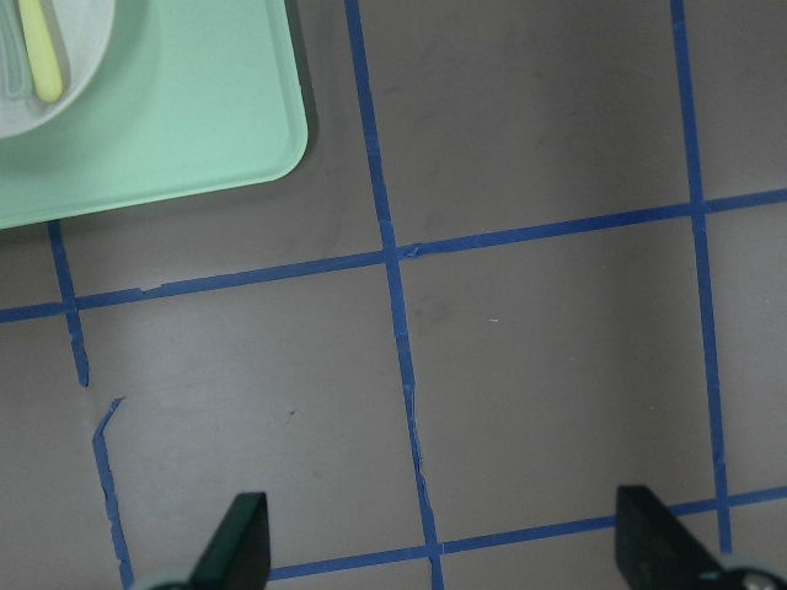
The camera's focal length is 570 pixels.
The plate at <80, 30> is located 0.43 metres from the end effector's fingertips.
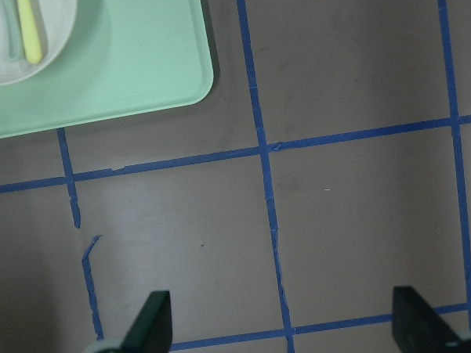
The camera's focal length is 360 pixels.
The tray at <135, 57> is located 0.37 metres from the end effector's fingertips.
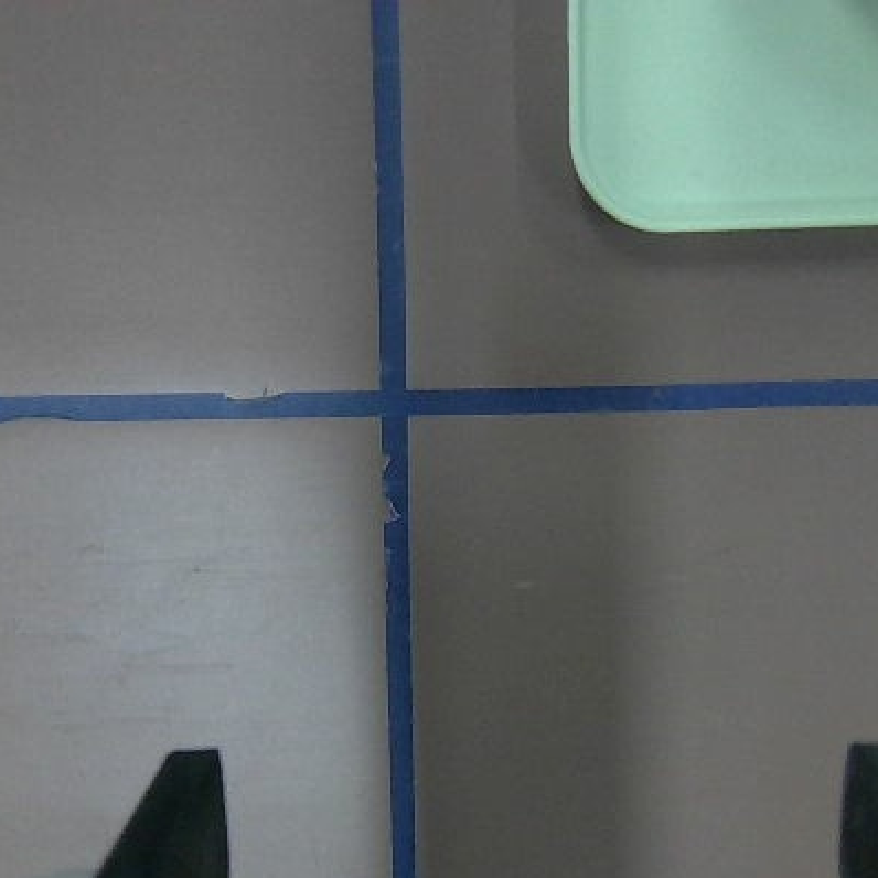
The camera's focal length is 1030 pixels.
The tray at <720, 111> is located 0.30 metres from the end effector's fingertips.
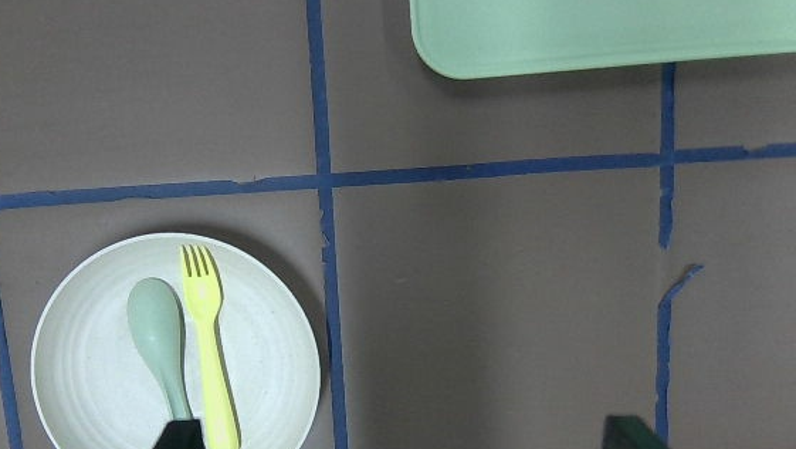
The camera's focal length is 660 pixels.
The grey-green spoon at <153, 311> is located 0.35 metres from the end effector's fingertips.
